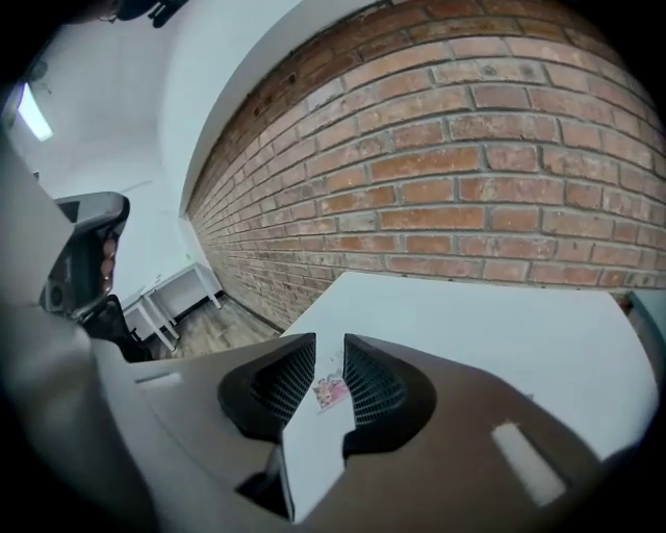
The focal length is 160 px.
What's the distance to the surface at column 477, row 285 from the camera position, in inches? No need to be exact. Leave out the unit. 11
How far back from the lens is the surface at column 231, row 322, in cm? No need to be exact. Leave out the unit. 163
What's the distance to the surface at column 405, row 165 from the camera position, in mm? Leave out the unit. 278
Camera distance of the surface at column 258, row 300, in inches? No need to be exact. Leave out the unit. 49
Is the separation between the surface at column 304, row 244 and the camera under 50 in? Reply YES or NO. YES
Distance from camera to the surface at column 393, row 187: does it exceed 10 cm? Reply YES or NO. YES
